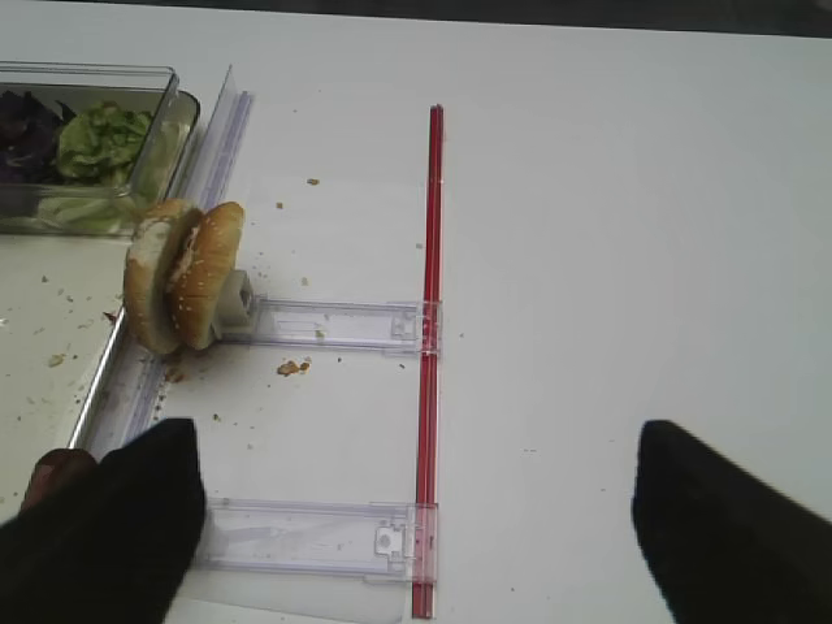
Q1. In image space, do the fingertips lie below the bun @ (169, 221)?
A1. Yes

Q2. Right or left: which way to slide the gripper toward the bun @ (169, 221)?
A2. Left

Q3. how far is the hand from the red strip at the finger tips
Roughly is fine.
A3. 10 inches

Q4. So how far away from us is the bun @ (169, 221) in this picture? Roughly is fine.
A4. 13 inches

